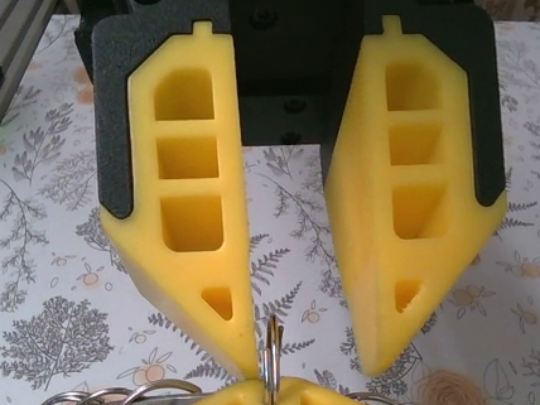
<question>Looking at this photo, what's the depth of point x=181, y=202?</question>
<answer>around 3.5 inches</answer>
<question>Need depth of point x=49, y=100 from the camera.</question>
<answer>around 18.1 inches</answer>
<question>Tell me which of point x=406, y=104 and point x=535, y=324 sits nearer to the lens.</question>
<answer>point x=406, y=104</answer>
